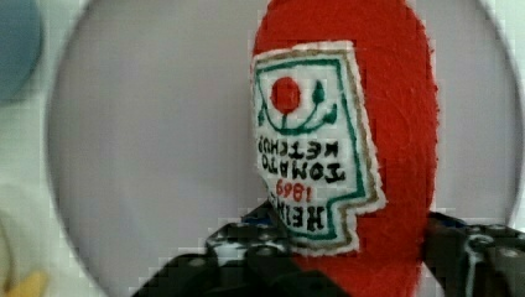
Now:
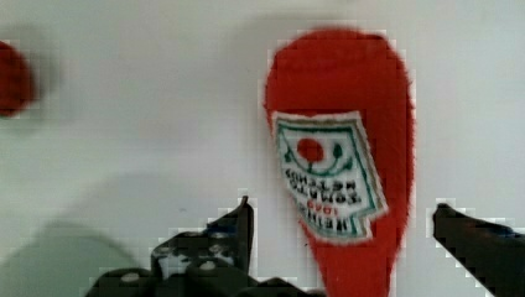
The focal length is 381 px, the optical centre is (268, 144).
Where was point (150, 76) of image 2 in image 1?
out of view
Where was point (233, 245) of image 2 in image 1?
on the gripper
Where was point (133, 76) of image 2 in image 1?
out of view
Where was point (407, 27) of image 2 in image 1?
out of view
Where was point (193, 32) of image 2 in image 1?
out of view
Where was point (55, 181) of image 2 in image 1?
out of view
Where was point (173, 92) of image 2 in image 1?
out of view
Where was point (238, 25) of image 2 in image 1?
out of view
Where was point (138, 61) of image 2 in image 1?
out of view
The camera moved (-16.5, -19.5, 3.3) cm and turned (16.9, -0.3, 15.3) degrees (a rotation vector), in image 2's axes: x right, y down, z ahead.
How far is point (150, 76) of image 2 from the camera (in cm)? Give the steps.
Match in image 1: out of view, so can't triangulate
Depth ≈ 21.1 cm
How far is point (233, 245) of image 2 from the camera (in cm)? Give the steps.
Match in image 1: it moves with the camera, so can't triangulate
Depth ≈ 11.7 cm
